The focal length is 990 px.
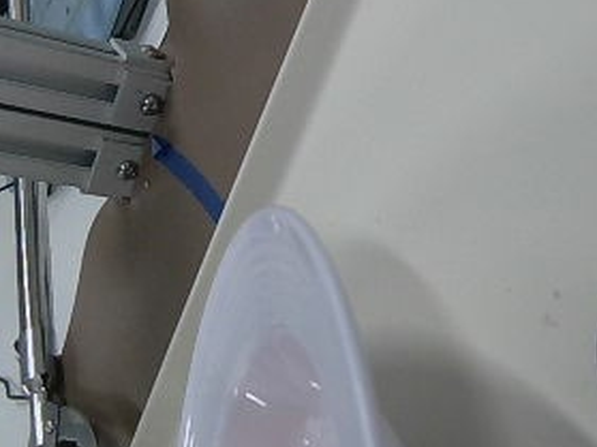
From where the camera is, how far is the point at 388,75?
30.3 cm

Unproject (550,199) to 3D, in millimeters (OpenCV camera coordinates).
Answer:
(61, -6, 239)

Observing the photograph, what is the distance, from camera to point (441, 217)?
0.893 ft

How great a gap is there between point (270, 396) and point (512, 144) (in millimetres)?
89

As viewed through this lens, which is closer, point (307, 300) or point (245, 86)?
point (307, 300)

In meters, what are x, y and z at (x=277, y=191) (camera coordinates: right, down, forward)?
(-0.008, -0.011, 0.347)

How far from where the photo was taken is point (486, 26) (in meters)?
0.267

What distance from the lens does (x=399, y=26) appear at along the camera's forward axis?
0.302 metres

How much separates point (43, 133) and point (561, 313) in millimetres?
261

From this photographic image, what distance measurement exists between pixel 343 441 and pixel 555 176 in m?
0.091

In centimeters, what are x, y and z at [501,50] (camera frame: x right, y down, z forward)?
(5.4, -4.6, 26.1)

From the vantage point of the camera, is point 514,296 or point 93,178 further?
point 93,178

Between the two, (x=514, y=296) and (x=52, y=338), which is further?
(x=52, y=338)

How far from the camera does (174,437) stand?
385mm

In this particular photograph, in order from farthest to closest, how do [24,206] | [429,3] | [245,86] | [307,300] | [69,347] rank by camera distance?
[24,206] > [69,347] > [245,86] > [429,3] > [307,300]

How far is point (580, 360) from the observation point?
0.225 metres

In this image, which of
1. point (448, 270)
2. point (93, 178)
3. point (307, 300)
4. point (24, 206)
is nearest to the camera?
point (307, 300)

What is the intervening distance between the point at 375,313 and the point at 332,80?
0.083m

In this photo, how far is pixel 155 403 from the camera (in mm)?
384

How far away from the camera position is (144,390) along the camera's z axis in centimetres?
42.3

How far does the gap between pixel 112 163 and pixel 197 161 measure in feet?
0.168

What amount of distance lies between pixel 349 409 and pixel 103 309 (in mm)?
309

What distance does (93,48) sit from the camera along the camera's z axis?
423 millimetres
